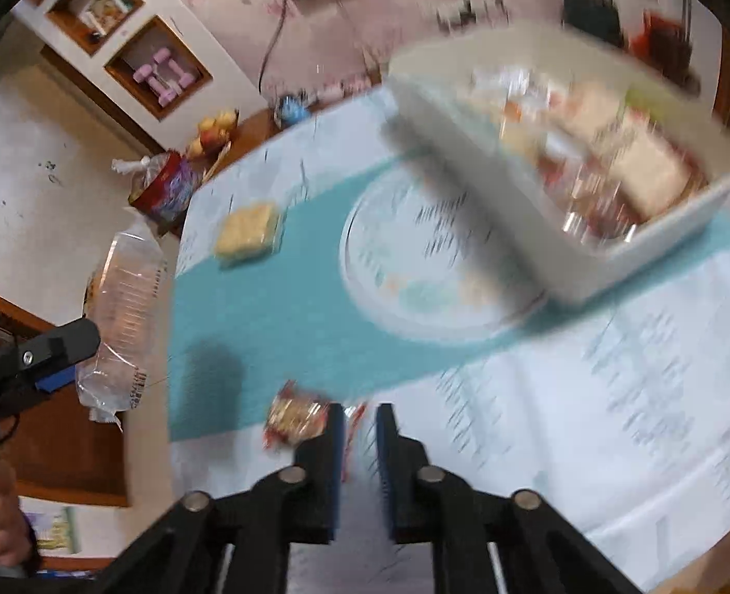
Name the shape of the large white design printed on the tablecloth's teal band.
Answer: A circle
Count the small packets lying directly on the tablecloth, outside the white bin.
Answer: There are two small packets lying on the tablecloth.
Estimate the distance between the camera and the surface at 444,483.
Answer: 7.1 cm, roughly.
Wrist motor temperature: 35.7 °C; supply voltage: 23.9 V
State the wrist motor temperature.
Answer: The wrist motor temperature is 35.7 °C.
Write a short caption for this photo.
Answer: Robot grippers over a table with packaged snacks
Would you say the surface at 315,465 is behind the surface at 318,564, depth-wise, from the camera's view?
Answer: no
